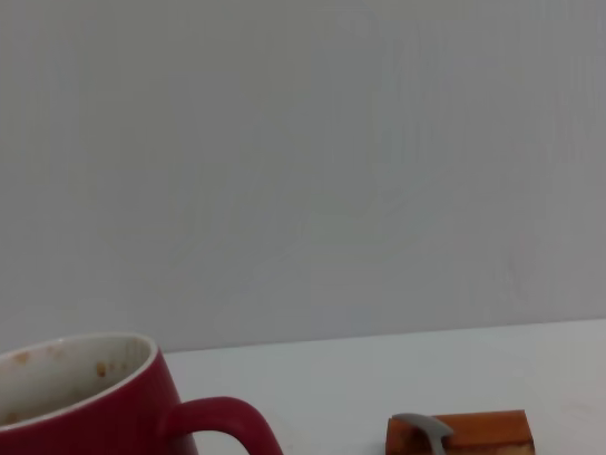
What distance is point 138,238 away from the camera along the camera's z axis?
1.520 feet

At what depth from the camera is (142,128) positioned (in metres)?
0.441

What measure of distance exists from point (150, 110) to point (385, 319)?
0.675 ft

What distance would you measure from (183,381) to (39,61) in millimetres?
224

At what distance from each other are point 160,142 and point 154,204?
43mm

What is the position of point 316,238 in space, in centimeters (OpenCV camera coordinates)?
(0.9, 0.7, 44.4)

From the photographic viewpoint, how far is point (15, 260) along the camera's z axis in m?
0.484

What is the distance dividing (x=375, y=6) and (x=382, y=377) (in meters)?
0.218

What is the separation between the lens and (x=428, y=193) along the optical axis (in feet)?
1.391

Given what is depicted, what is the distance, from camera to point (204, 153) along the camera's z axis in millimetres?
439

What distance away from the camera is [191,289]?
46.9 cm

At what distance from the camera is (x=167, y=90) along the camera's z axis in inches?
16.98

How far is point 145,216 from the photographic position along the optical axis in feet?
1.503

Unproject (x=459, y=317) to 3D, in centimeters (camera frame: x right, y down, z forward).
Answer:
(10.3, 5.9, 44.2)

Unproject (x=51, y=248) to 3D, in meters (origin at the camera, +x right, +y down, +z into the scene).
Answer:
(-0.174, 0.014, 0.476)

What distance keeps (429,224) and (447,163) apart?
0.135 feet

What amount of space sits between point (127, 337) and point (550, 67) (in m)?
0.286

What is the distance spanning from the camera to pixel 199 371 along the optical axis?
17.45 inches
